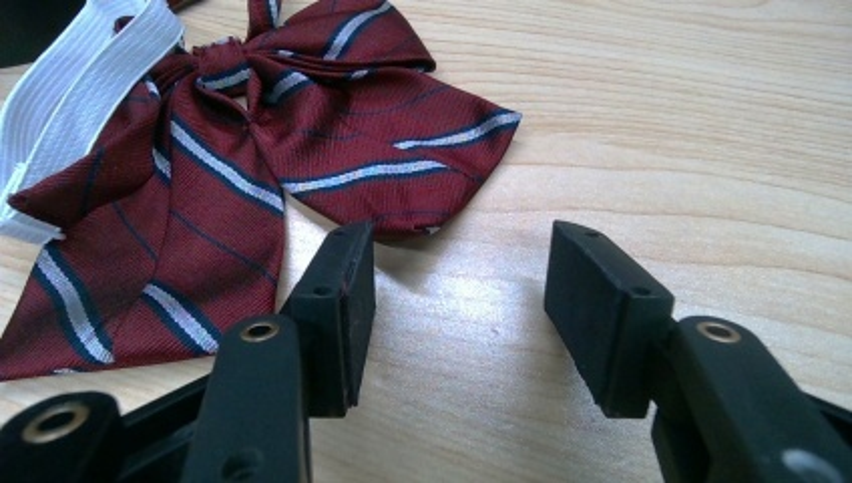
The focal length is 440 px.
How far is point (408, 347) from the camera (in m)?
0.107
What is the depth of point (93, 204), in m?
0.109
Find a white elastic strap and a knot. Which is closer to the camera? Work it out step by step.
White elastic strap: pixel (69, 93), depth ≈ 11.1 cm
Knot: pixel (224, 65), depth ≈ 13.4 cm
Depths: 11.1 < 13.4
Closer: white elastic strap
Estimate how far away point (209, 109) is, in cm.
13.4
